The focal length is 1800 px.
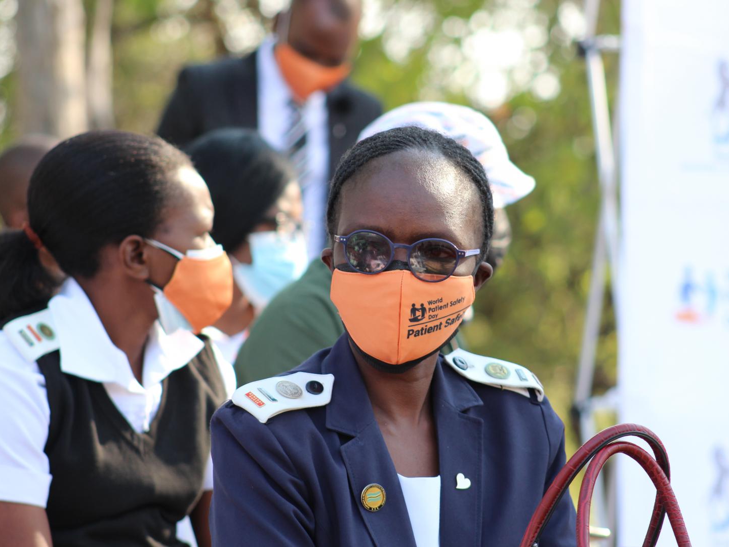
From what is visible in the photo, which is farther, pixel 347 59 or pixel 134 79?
pixel 134 79

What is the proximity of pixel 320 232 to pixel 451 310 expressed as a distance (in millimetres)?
4874

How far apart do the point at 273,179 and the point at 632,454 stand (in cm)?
400

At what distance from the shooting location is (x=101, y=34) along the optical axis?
18.8 metres

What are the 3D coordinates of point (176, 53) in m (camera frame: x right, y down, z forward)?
(-2.63, -3.09, 25.27)

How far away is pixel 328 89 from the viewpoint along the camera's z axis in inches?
347

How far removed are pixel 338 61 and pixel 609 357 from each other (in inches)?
250

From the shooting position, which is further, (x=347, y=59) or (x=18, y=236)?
(x=347, y=59)

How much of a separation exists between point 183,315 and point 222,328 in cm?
193

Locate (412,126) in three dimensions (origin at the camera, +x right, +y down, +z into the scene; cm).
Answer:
(10, -32, 389)

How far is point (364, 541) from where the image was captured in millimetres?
3266

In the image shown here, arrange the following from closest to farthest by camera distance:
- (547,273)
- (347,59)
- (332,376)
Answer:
1. (332,376)
2. (347,59)
3. (547,273)

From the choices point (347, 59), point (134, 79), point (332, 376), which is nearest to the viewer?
point (332, 376)

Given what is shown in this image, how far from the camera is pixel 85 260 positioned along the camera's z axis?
4.92 m

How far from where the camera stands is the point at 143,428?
4.67m

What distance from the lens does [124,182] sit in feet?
16.1

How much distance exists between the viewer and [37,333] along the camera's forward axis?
14.8 feet

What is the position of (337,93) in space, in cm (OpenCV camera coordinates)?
(-13, -88, 881)

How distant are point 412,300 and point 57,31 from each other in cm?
1094

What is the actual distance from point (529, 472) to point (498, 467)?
64 millimetres

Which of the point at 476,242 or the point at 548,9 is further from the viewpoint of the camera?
the point at 548,9

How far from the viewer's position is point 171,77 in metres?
24.7

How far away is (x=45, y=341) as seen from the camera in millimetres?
4502
